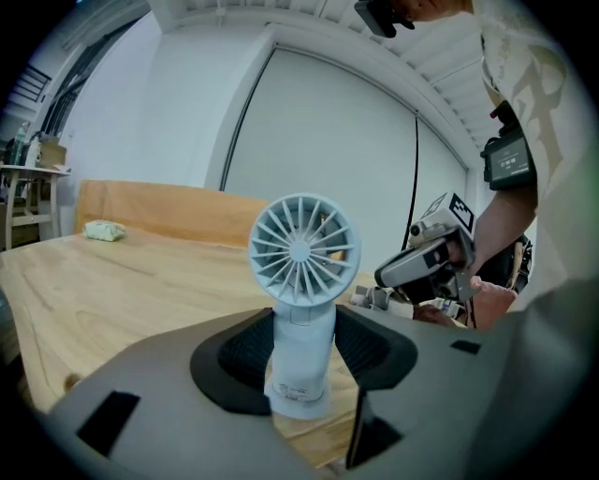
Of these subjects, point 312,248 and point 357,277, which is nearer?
point 312,248

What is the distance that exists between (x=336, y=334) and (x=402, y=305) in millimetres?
321

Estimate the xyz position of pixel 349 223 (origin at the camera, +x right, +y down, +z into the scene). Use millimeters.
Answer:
(26, -8, 75)

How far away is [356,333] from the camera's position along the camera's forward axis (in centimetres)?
6.8

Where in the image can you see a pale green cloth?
(104, 231)

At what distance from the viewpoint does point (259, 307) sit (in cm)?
26.7

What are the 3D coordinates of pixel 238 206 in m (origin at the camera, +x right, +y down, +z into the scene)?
(-0.322, -0.162, 0.678)

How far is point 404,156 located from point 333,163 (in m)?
0.869

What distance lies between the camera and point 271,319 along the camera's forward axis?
3.54 inches

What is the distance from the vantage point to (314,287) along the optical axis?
0.078 meters

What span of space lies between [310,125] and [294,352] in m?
1.242

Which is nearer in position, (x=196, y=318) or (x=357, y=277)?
(x=196, y=318)

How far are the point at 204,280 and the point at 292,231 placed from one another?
13.82 inches

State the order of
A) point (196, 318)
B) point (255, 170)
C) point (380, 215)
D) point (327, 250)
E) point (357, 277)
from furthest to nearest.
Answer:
point (380, 215)
point (255, 170)
point (357, 277)
point (196, 318)
point (327, 250)

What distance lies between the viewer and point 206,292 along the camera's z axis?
0.264m

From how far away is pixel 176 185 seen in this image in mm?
578

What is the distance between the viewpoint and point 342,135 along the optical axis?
0.963 m

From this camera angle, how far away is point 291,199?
7.8cm
